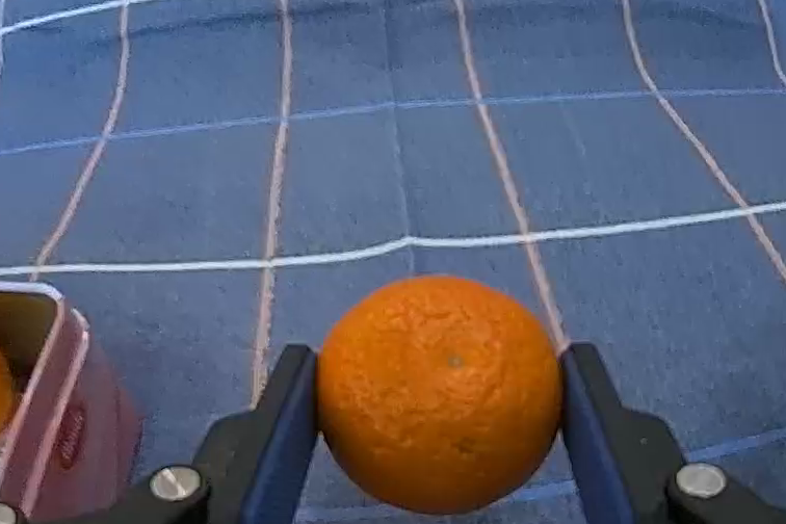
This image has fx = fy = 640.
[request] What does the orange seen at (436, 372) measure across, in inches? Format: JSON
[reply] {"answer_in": 1.7}
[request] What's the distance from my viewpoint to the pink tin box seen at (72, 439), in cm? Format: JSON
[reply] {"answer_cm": 11.9}
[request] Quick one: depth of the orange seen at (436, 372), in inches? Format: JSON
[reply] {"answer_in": 4.0}
